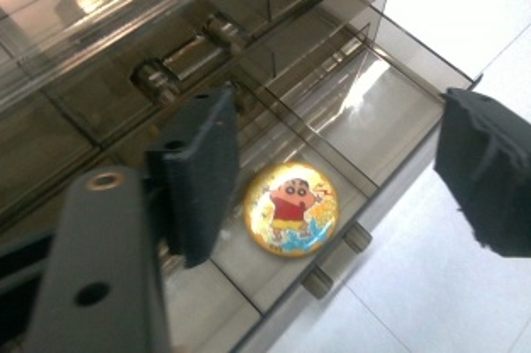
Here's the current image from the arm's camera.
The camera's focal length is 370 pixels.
| breadth of the round badge (millimetres) | 43 |
